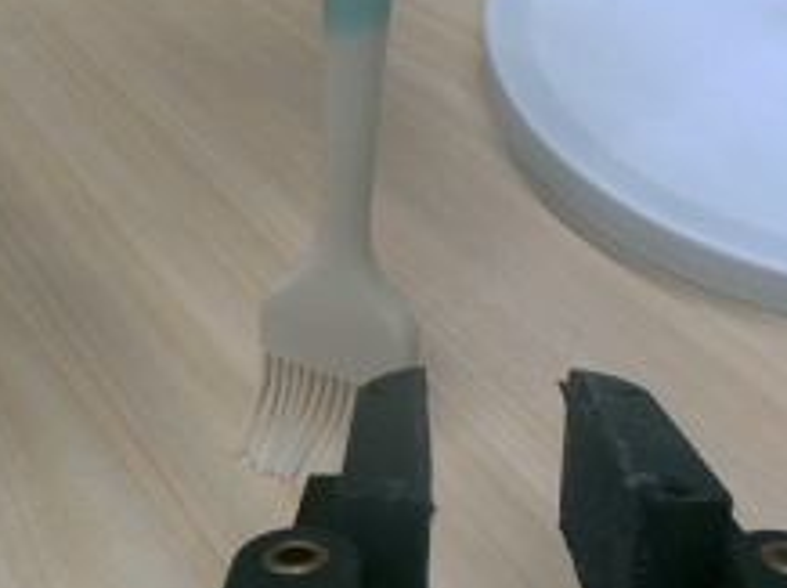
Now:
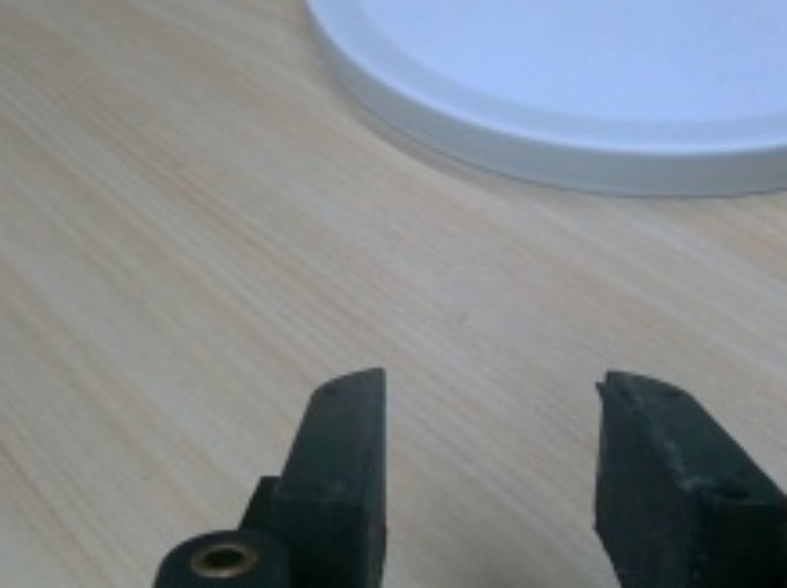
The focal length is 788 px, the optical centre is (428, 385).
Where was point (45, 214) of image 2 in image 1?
[217, 254]
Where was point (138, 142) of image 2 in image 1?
[311, 190]
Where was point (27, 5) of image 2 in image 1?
[197, 26]
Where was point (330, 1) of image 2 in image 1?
[516, 71]
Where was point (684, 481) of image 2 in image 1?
on the gripper
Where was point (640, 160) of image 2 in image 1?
out of view
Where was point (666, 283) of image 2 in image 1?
out of view
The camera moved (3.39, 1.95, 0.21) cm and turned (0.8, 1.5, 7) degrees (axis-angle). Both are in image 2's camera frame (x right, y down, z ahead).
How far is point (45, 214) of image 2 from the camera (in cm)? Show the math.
In image 1: (217, 254)
Lens distortion: small
Without the rotation = (217, 254) rotated by (-0.8, -1.5, -7) degrees = (181, 292)
Parallax in x = 181 − 45 = 136 px
Pixels from centre = 181 − 428 = -247 px
Depth = (focal length × move right − pixels from centre × move ahead) ÷ parallax = (788 × 3.39 − (-247) × 0.21) ÷ 136 = (2671.32 − (-51.87)) ÷ 136 = 2723.19 ÷ 136 = 20.0 cm
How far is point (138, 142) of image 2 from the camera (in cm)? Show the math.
In image 1: (311, 190)
Lens distortion: small
Without the rotation = (311, 190) rotated by (-0.8, -1.5, -7) degrees = (268, 218)
Parallax in x = 268 − 138 = 130 px
Pixels from centre = 268 − 428 = -160 px
Depth = (focal length × move right − pixels from centre × move ahead) ÷ parallax = (788 × 3.39 − (-160) × 0.21) ÷ 130 = (2671.32 − (-33.6)) ÷ 130 = 2704.92 ÷ 130 = 20.8 cm
